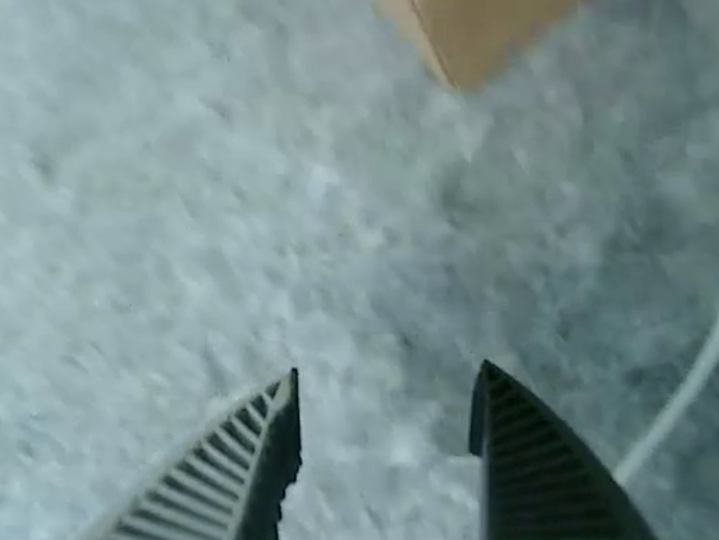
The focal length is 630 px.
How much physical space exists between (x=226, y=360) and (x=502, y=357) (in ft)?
0.290

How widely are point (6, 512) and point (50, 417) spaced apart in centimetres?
4.0

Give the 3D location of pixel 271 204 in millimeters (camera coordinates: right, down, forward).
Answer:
(-29, -21, 205)

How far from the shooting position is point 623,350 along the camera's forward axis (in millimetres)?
158

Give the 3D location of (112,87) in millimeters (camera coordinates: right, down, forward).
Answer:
(-95, -70, 244)

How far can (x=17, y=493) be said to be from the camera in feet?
0.746

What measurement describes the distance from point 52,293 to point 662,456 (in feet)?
0.690

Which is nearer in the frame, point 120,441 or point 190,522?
point 190,522

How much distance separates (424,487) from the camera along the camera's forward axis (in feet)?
0.559

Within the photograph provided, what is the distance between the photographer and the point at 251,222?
0.207 m

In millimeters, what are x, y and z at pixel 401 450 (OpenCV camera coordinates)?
(12, 51, 175)

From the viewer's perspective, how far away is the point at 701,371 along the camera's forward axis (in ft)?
0.493

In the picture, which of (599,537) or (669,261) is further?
(669,261)

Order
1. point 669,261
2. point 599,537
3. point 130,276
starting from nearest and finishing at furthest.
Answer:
1. point 599,537
2. point 669,261
3. point 130,276

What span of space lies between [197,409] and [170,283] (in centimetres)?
4.4

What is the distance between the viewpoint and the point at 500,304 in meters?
0.171

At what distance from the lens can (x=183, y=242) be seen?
8.55 inches

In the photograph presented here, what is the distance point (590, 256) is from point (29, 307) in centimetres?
20.1

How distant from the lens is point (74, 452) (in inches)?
8.66

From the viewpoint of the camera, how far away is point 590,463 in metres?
0.093

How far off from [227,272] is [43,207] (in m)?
0.092

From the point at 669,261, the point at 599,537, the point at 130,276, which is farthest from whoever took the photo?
the point at 130,276

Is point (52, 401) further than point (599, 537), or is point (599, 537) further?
point (52, 401)
